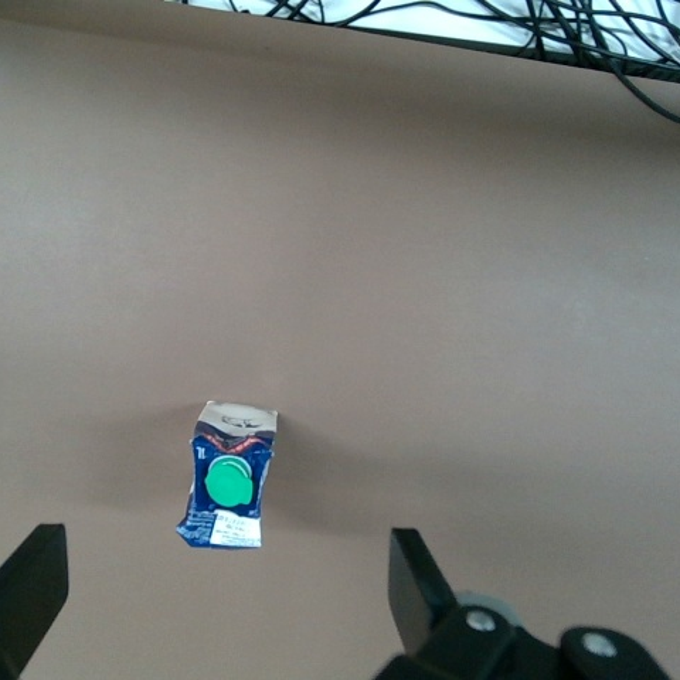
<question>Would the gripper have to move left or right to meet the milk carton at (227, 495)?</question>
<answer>Left.</answer>
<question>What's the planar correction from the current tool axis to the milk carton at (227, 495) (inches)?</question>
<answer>Left by 0.7 inches; down by 3.0 inches.</answer>
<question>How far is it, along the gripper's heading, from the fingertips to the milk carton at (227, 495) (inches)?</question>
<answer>8.9 inches.</answer>
